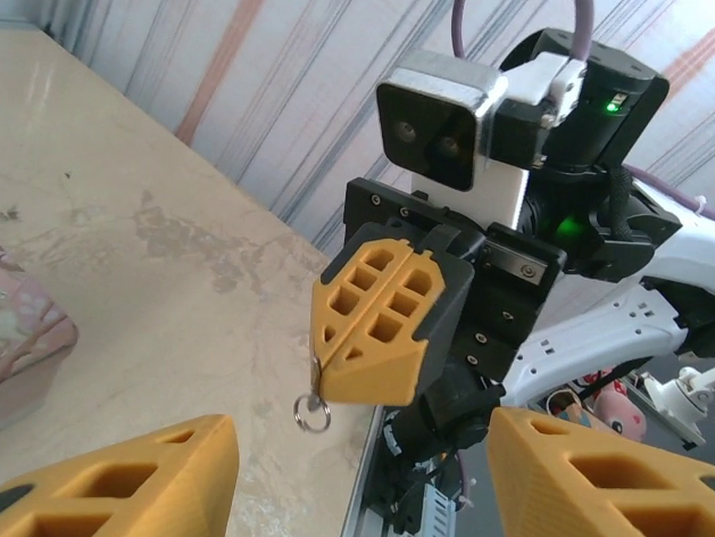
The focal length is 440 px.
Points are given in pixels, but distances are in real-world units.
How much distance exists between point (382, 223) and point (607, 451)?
151mm

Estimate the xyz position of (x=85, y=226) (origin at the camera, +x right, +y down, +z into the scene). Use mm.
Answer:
(-290, -44, 466)

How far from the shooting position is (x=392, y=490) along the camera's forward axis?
1.539 ft

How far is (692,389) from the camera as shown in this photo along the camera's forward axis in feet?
3.87

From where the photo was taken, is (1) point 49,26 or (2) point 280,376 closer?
(2) point 280,376

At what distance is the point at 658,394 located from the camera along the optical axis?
121.0 cm

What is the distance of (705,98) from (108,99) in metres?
0.83

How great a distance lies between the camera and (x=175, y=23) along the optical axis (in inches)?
26.80

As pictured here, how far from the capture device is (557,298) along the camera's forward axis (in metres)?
0.70

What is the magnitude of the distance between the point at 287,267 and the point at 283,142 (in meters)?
0.23

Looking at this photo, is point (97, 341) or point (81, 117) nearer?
point (97, 341)

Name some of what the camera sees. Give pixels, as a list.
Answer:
- key ring (313, 414)

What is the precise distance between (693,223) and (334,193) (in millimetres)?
522

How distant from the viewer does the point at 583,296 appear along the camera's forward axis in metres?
0.69

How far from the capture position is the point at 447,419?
17.38 inches

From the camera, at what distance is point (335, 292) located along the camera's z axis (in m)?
0.17

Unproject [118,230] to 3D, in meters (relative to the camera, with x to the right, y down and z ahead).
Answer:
(-0.267, -0.043, 0.490)

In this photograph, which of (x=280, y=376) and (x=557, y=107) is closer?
(x=557, y=107)
